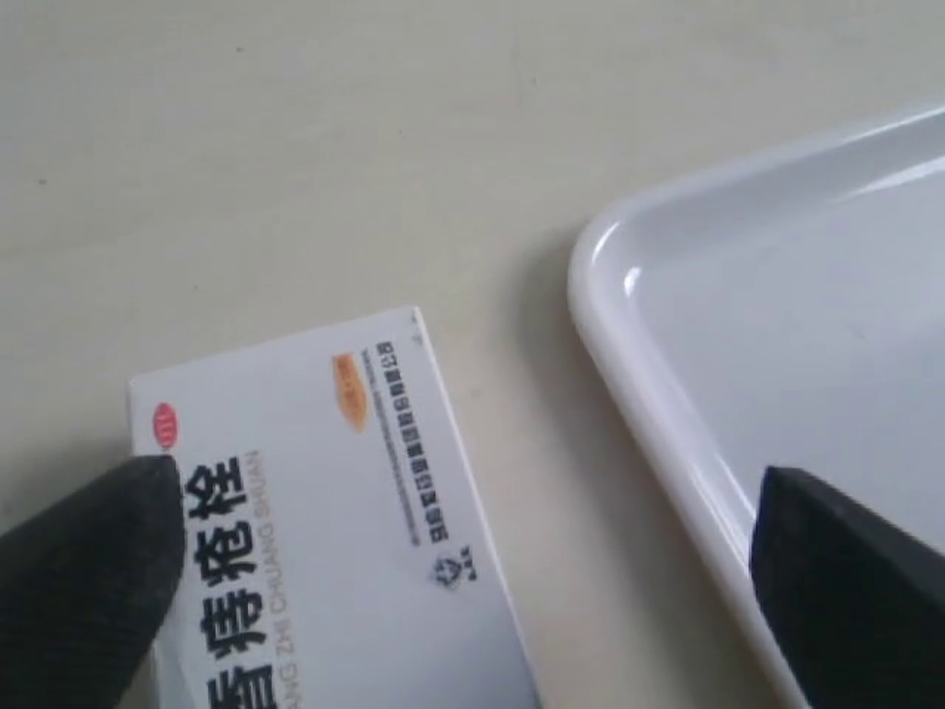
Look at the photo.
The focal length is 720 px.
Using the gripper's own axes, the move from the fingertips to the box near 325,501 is 2.5 cm left, 0.2 cm up and 0.1 cm forward.
